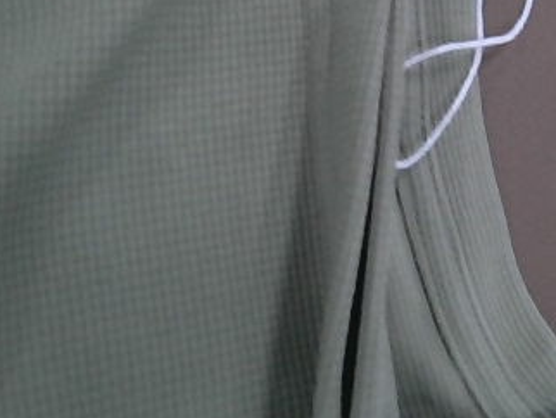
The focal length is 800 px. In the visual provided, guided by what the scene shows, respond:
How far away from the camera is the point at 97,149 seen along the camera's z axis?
0.543 ft

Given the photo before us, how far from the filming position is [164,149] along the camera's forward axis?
169 millimetres

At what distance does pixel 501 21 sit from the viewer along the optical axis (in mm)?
192

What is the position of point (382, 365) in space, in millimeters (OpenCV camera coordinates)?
(22, 34, 172)

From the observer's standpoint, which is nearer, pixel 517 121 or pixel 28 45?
pixel 28 45

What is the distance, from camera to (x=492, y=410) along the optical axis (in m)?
0.183

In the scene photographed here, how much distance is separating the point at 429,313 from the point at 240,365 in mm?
44

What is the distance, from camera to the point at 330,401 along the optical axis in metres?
0.165

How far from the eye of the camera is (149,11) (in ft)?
0.551

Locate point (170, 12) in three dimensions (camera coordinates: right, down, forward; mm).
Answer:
(-22, -41, 169)

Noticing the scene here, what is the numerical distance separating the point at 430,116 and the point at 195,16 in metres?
0.058

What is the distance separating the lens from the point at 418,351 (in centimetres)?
17.8

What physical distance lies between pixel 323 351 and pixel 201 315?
26 millimetres

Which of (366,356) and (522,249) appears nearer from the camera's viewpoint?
(366,356)

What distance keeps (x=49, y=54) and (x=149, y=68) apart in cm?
1.9

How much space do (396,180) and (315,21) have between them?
4.0cm

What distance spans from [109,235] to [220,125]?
0.105ft

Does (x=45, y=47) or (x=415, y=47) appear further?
(x=415, y=47)

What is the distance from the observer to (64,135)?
0.535 feet

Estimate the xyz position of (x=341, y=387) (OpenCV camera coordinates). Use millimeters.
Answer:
(13, 38, 169)

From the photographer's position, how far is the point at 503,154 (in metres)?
0.191
